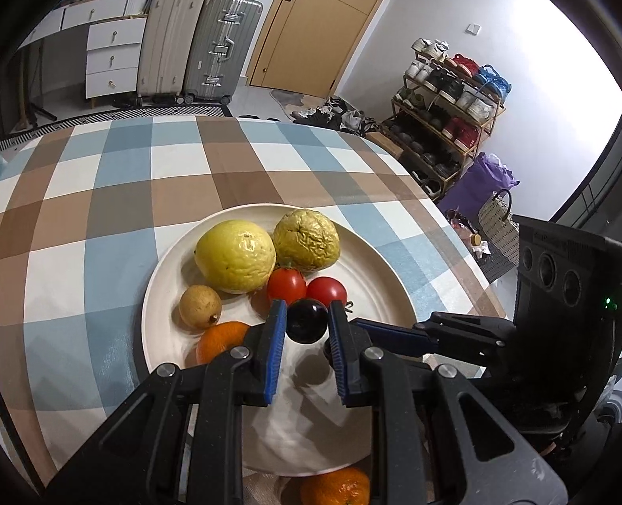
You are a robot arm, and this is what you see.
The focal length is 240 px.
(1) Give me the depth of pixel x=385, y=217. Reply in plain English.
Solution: Roughly 308 mm from the viewpoint.
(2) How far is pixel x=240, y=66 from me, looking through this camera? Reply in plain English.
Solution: Around 1128 mm.
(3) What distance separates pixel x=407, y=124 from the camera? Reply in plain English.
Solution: 1499 mm or so.
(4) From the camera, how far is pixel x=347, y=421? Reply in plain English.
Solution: Looks like 136 mm.
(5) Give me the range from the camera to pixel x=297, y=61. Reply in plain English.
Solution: I'd estimate 1700 mm.
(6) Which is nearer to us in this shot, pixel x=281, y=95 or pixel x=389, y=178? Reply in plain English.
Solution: Pixel x=389, y=178 is the nearer one.
